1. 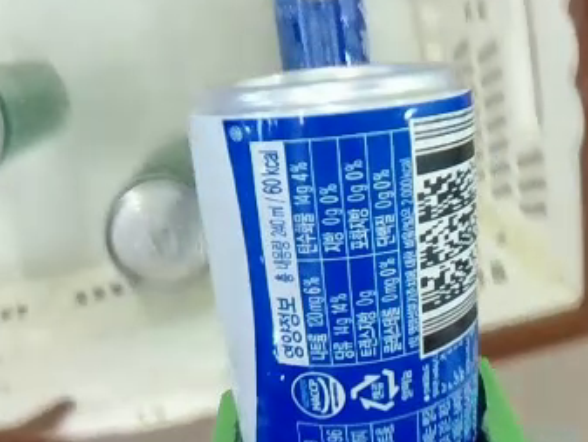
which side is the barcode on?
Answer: right
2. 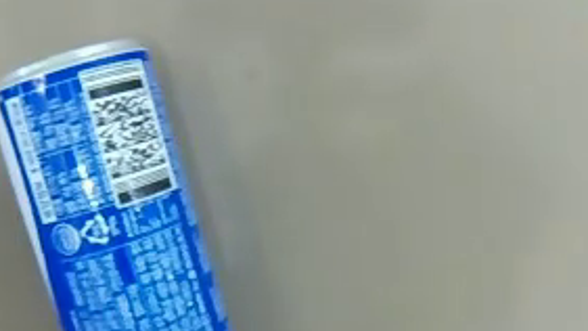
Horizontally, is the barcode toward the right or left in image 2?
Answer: left
